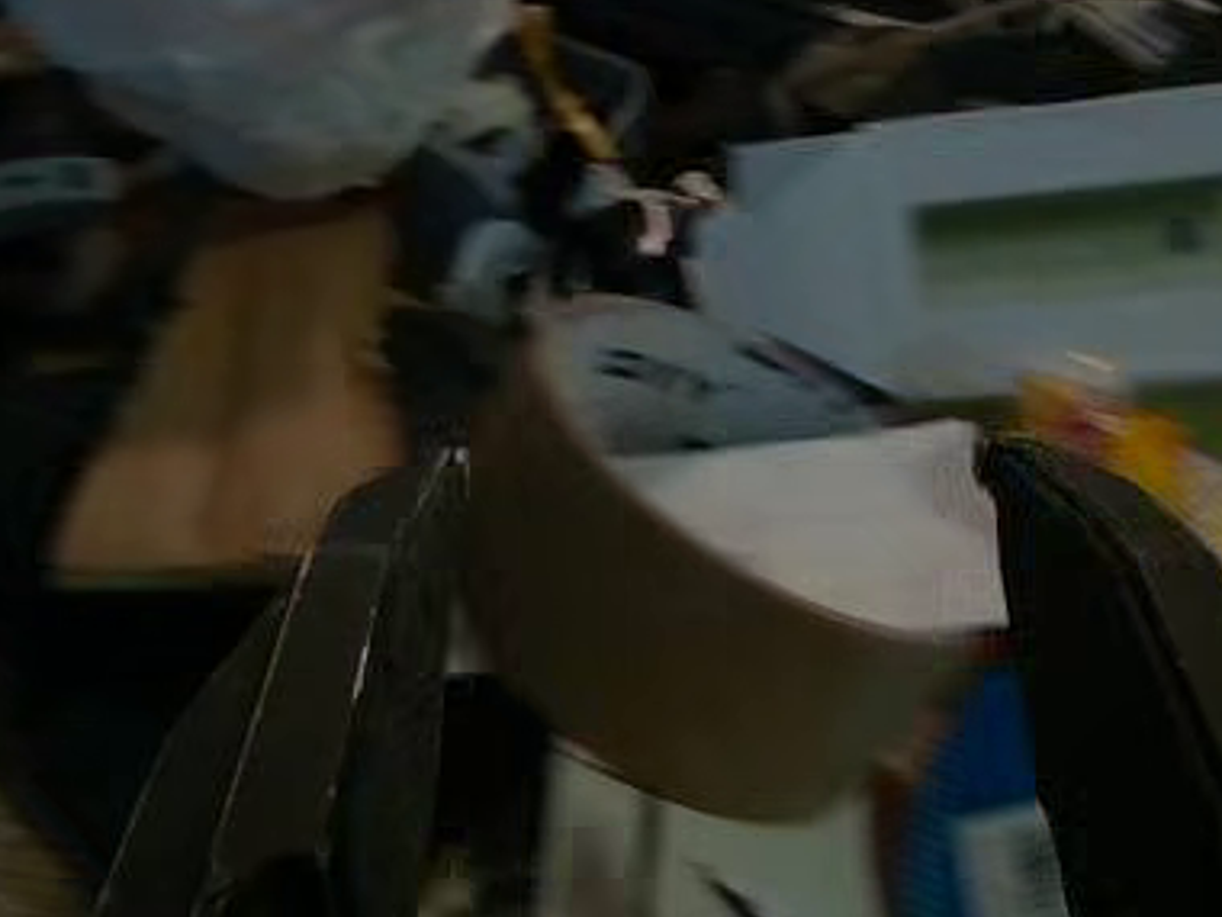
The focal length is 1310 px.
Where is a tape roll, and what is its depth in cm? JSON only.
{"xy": [689, 603], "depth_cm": 16.8}
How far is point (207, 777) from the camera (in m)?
0.07
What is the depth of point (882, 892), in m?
0.18
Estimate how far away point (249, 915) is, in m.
0.07
